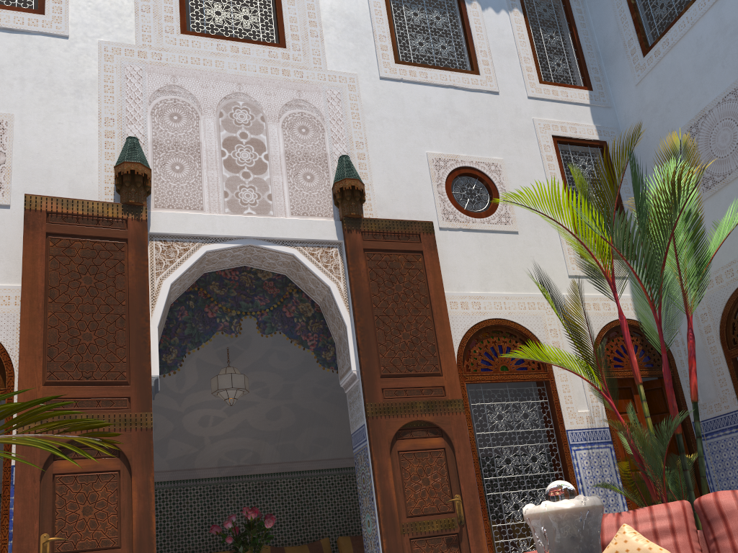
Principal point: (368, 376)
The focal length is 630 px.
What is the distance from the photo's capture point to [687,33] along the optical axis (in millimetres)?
4130

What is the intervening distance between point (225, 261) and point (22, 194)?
41.8 inches

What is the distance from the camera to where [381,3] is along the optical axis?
438 centimetres

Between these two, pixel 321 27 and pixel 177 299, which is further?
pixel 321 27

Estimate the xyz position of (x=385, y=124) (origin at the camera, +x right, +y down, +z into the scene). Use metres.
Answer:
(0.10, -1.62, 4.08)

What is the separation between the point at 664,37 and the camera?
14.1 feet

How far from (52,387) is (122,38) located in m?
2.18

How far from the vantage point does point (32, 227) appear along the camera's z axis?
309cm

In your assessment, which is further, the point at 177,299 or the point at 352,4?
the point at 352,4

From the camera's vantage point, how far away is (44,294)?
3012 millimetres

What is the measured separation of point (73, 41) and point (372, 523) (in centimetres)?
319

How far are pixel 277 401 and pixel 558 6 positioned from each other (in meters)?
4.05

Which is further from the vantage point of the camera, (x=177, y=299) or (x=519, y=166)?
(x=519, y=166)

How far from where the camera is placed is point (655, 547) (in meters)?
2.42

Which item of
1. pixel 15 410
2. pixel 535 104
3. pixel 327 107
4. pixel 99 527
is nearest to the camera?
pixel 15 410

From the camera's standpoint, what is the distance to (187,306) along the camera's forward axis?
3.61 m

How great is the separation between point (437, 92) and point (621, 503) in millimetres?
2933

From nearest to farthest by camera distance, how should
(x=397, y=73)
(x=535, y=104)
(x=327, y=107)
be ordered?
(x=327, y=107) < (x=397, y=73) < (x=535, y=104)

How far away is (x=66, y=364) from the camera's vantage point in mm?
2957

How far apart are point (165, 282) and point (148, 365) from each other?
0.49m

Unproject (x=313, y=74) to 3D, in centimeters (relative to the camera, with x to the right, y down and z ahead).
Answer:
(-35, -192, 402)

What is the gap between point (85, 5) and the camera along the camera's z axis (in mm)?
3684

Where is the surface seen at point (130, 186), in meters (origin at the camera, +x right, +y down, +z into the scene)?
(-1.26, -1.00, 3.33)
